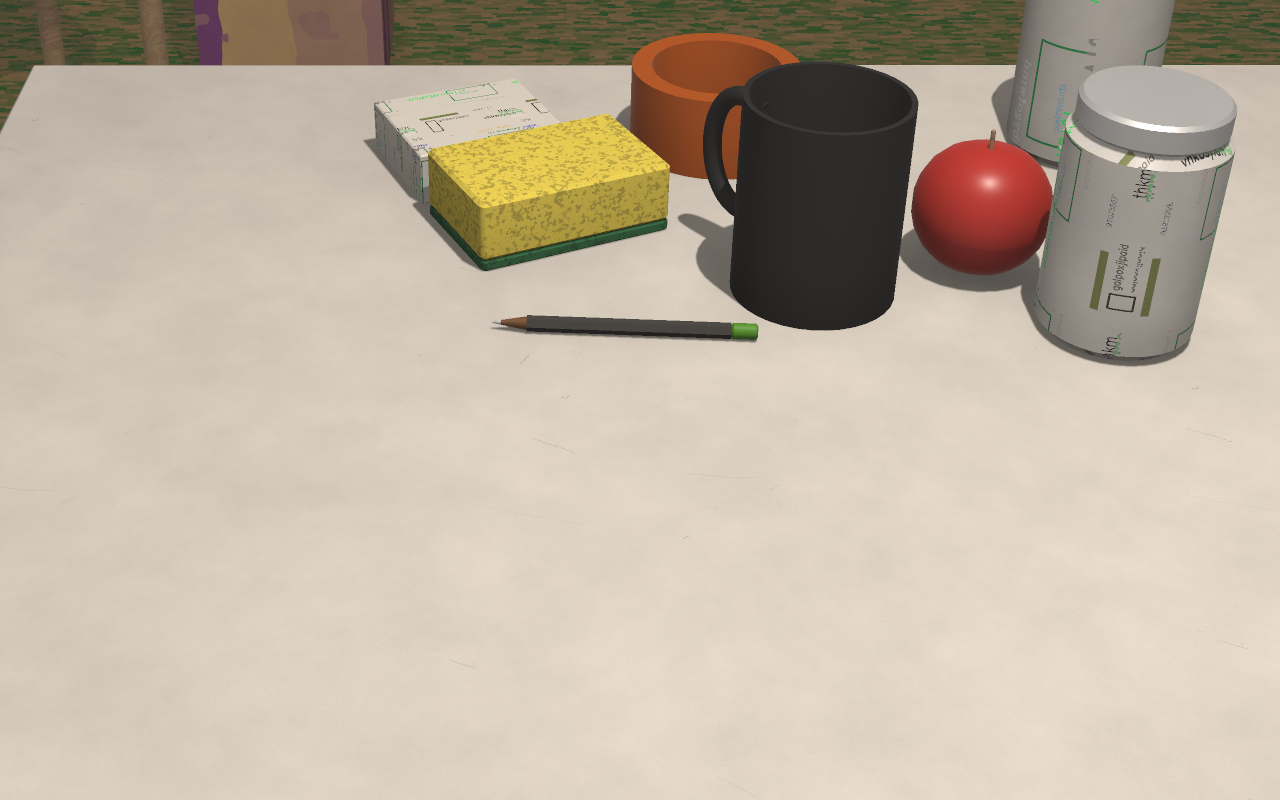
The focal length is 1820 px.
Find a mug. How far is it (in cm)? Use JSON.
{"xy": [815, 191], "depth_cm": 86.3}
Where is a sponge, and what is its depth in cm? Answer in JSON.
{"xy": [547, 191], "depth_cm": 93.7}
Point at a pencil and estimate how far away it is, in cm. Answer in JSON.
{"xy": [633, 327], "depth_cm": 89.1}
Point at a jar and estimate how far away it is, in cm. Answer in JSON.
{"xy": [1135, 211], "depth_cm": 84.0}
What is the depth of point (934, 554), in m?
0.759
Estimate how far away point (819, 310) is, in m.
0.898
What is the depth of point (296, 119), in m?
1.087
